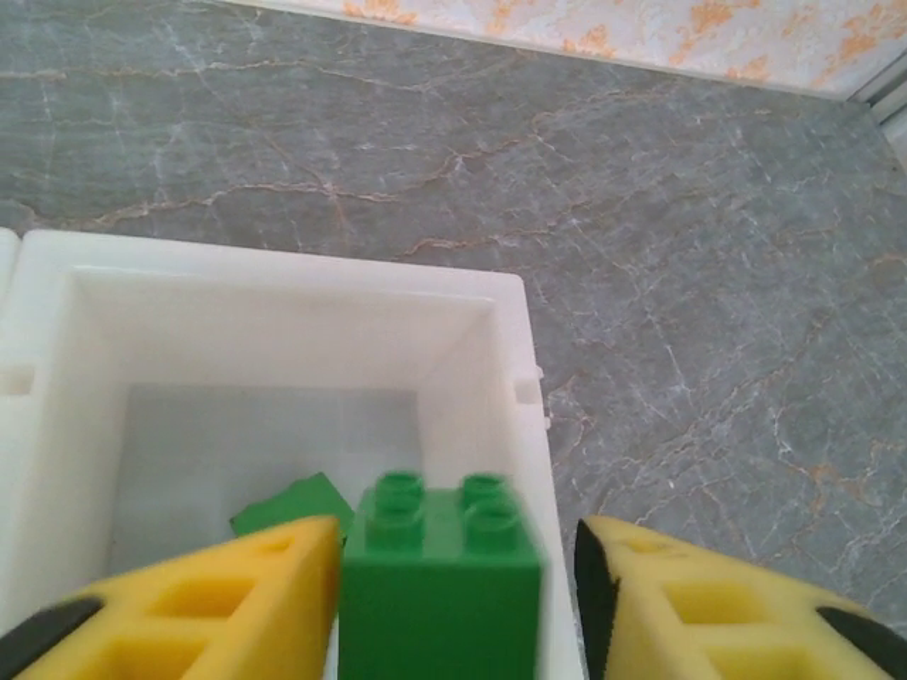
Q: Where should a robot be, left or right of the white containers at 284,269, to push it away from the side edge of the picture it's nearest?
A: left
Q: After turning this image 90 degrees to the left, is the white containers at 284,269 in the bottom or top half?
A: bottom
